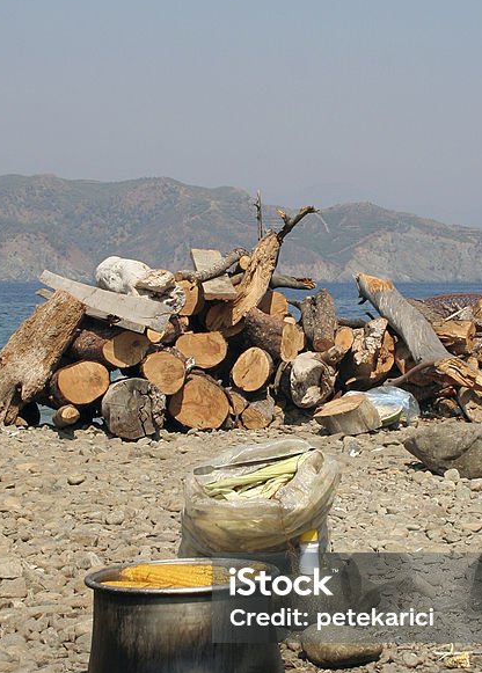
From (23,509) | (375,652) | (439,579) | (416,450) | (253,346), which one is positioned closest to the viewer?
(375,652)

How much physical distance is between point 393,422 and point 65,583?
6.01m

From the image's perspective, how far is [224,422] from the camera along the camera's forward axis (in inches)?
482

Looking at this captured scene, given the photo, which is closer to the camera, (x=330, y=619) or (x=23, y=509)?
(x=330, y=619)

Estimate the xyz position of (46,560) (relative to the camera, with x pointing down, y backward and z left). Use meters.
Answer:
(1.42, -7.12, 1.23)

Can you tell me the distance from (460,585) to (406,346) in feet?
22.1

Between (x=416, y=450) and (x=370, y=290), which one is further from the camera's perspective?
(x=370, y=290)

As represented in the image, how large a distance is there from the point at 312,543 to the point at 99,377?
638cm

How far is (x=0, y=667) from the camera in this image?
5409 mm

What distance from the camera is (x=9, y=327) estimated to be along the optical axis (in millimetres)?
45232

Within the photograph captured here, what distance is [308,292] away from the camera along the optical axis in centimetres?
1468

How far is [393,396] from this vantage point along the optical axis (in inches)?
480

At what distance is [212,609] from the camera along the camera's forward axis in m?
4.57

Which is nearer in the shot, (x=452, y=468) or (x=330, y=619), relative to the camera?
(x=330, y=619)

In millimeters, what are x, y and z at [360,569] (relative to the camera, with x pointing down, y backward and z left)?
(1447, -6939, -745)

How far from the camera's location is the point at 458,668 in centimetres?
544

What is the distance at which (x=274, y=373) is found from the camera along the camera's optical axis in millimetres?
12890

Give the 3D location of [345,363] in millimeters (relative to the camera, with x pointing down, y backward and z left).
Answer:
(311, -13098, -1218)

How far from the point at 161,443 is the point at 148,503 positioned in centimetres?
281

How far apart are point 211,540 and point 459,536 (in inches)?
107

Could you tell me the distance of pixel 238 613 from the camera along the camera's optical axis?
15.2 ft

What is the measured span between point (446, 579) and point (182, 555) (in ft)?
6.15

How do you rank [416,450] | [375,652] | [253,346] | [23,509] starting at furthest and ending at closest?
1. [253,346]
2. [416,450]
3. [23,509]
4. [375,652]
